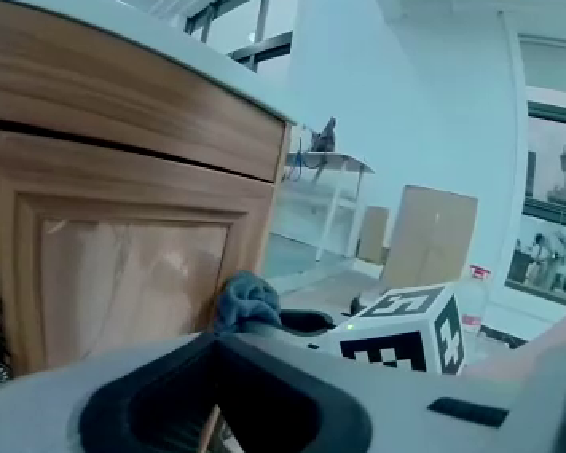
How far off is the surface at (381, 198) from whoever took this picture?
87.4 in

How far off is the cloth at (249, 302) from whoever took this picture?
9.4 in

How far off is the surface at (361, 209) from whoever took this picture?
87.0 in

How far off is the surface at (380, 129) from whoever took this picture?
87.7 in

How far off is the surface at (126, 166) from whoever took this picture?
5.4 in

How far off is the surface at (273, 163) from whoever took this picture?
10.7 in

